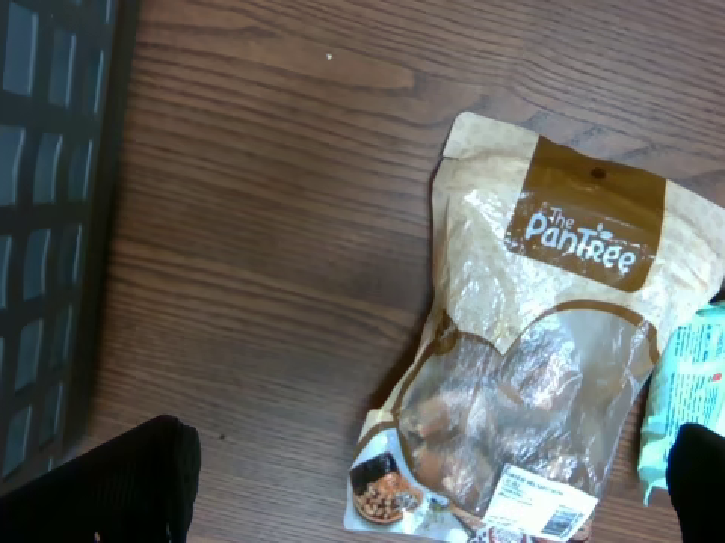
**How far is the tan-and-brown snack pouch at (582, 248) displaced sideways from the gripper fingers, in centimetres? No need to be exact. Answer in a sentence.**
Measured sideways from the fingers, the position of the tan-and-brown snack pouch at (582, 248) is 7 cm to the right.

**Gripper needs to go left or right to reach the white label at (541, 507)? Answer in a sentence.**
The lateral correction needed for the white label at (541, 507) is to the right.

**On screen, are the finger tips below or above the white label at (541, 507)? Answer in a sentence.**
In the photo, the finger tips are above the white label at (541, 507).

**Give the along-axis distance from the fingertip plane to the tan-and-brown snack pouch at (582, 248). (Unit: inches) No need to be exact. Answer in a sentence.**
Along the tool axis, the tan-and-brown snack pouch at (582, 248) sits beyond the tool tip by 6 in.

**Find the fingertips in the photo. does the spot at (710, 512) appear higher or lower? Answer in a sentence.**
In the photo, the spot at (710, 512) appears lower than the fingertips.

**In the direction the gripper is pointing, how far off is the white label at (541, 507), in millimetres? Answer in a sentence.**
The along-axis distance from the fingertips to the white label at (541, 507) works out to 100 mm.

